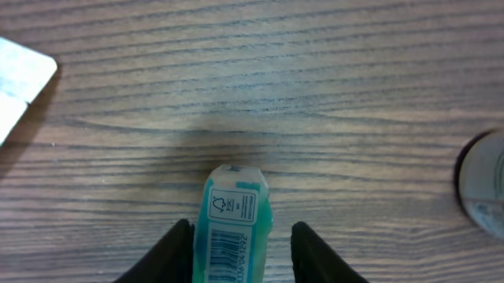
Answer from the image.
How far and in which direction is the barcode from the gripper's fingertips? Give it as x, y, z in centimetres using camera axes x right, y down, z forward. [-0.8, -0.1, -1.1]
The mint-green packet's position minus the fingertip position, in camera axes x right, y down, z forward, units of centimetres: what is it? [-0.5, -0.8, -1.0]
